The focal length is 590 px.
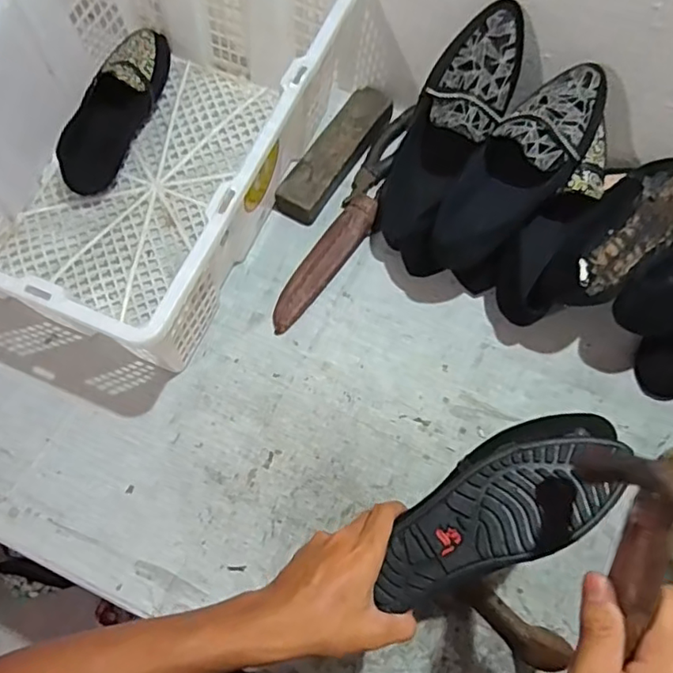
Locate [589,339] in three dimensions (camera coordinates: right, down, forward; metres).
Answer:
(0.284, 0.007, 0.672)

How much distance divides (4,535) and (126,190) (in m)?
0.425

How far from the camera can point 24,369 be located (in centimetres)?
64.4

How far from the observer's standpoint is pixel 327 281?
69.6 centimetres

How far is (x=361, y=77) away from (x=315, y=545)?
593 mm

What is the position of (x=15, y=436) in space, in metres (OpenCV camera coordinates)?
(-0.347, 0.109, 0.616)

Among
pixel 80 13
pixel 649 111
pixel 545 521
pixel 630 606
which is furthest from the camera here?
pixel 80 13

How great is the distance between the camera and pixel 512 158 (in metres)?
0.633

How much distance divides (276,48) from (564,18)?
1.111 feet

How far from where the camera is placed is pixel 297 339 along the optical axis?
0.672m

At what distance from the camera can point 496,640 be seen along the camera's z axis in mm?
550

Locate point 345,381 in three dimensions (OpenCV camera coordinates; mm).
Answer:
(9, 53, 656)

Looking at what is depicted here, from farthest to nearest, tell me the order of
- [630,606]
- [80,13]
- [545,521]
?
[80,13] > [545,521] > [630,606]

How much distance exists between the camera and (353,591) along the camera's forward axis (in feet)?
1.295

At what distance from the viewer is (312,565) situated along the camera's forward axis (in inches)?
16.06

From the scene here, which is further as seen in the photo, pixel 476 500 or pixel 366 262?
pixel 366 262

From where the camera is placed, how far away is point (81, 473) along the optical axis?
1.965 feet

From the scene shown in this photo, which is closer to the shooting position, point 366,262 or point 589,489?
point 589,489

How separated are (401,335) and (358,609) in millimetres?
348

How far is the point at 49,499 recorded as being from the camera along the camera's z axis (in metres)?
0.585

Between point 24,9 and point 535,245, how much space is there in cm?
60.7

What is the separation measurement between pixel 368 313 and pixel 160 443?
27.5 centimetres

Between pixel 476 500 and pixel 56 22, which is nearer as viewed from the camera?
pixel 476 500
